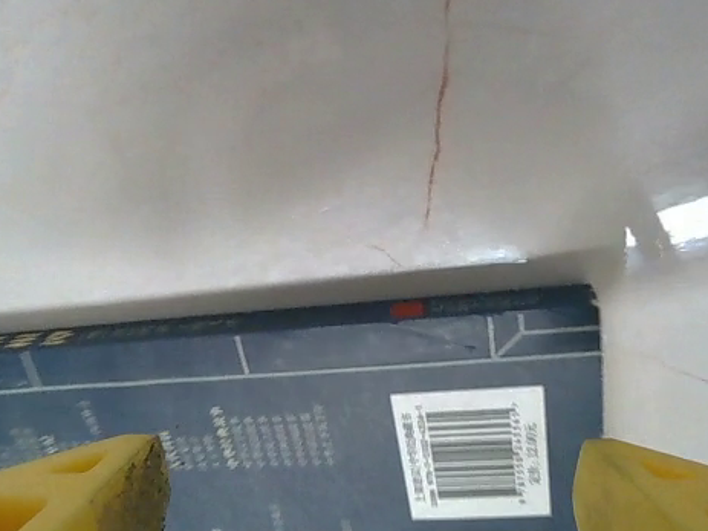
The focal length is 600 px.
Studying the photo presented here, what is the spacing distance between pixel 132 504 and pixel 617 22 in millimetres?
101

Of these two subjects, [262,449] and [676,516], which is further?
[262,449]

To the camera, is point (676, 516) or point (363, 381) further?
point (363, 381)

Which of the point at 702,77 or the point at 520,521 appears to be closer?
the point at 702,77

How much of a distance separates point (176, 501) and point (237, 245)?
6.7cm

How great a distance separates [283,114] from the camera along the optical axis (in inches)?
4.17

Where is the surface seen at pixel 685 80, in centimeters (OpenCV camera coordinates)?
(5.3, -3.0, 9.4)

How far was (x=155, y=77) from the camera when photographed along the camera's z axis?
0.106 metres

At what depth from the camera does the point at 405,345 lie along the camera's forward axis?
0.117 meters

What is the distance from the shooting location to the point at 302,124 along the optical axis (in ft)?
0.349

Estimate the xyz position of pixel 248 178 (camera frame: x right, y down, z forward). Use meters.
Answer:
(-0.020, -0.016, 0.113)

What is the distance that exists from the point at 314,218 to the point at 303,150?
0.043 feet

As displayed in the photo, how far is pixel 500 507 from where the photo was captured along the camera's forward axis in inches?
5.14

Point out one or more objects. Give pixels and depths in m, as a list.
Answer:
- barcode (468,453): 0.126 m
- cover (305,436): 0.130 m

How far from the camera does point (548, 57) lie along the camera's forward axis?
3.76 inches

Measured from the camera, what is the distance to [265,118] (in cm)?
10.7

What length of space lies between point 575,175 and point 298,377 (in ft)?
0.218

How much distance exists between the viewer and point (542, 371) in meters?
0.115
